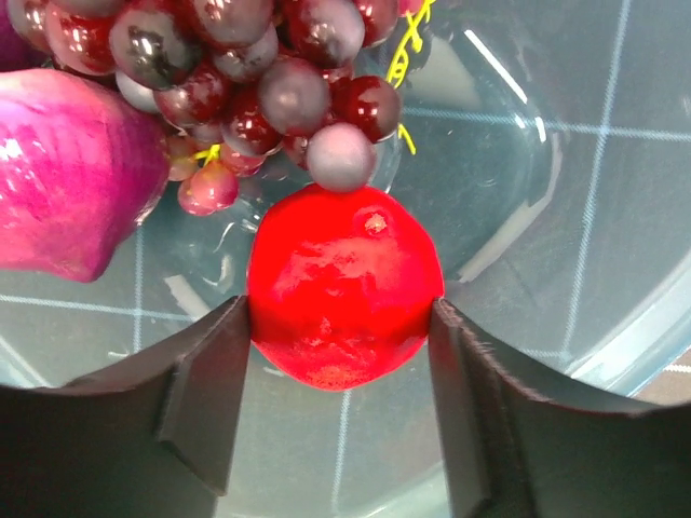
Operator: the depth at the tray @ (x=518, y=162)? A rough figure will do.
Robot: about 19 centimetres
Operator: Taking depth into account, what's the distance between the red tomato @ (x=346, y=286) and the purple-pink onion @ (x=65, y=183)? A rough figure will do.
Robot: about 8 centimetres
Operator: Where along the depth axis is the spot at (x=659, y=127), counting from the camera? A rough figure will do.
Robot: about 19 centimetres
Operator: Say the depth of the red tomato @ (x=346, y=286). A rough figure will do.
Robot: about 12 centimetres
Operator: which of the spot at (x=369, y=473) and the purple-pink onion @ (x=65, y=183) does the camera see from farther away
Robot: the spot at (x=369, y=473)
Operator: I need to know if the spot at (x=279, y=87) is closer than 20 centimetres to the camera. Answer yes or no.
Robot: yes
